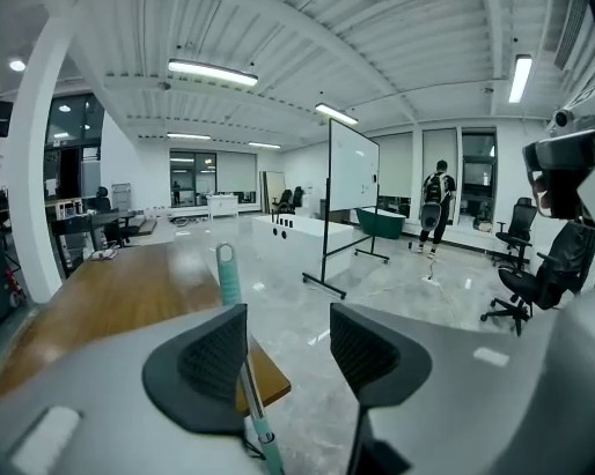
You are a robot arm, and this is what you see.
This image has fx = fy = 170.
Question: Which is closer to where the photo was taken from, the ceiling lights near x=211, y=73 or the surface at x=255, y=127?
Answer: ceiling lights near x=211, y=73

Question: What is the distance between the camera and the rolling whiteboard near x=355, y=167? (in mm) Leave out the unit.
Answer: 1758

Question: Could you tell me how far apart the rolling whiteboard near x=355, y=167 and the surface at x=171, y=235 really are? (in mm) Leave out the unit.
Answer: 3799

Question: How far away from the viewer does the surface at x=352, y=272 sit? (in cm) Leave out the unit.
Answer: 219.6

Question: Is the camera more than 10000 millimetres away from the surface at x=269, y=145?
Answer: no

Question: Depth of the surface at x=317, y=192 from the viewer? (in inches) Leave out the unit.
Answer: 205.8

